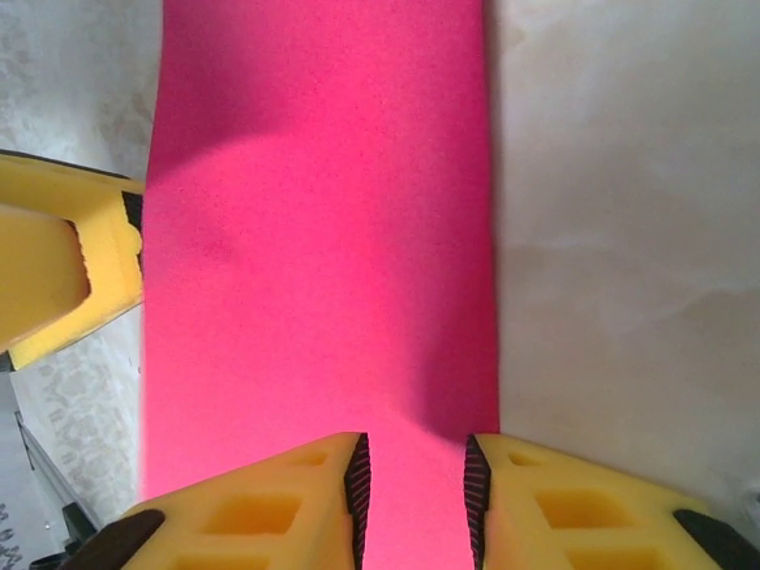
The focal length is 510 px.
In this image, the paper at (320, 205) sits on the gripper's left.
The range from the camera to the paper at (320, 205) is 0.101 m.
In the end effector frame, the vertical misalignment between the approach axis and the paper at (320, 205) is 0.039 m up.
